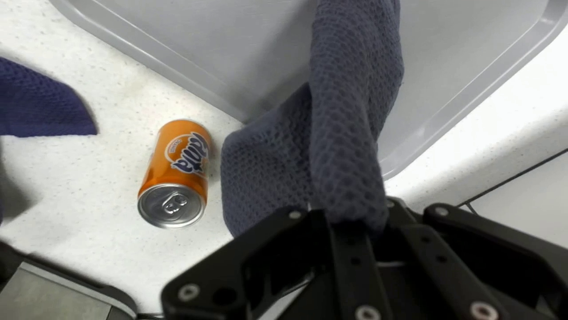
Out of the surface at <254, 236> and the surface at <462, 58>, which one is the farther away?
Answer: the surface at <462, 58>
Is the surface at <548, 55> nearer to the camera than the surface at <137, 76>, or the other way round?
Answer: the surface at <137, 76>
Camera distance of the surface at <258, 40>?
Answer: 30 centimeters
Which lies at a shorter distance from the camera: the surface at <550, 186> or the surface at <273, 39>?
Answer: the surface at <273, 39>
